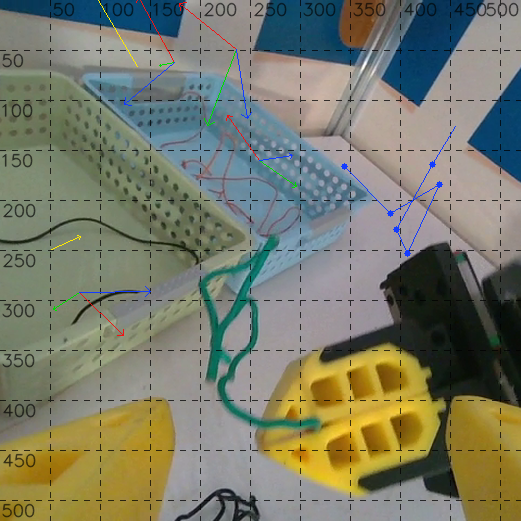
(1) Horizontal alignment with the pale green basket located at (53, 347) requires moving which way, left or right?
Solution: left
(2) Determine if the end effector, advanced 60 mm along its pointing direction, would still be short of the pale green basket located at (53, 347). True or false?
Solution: True.
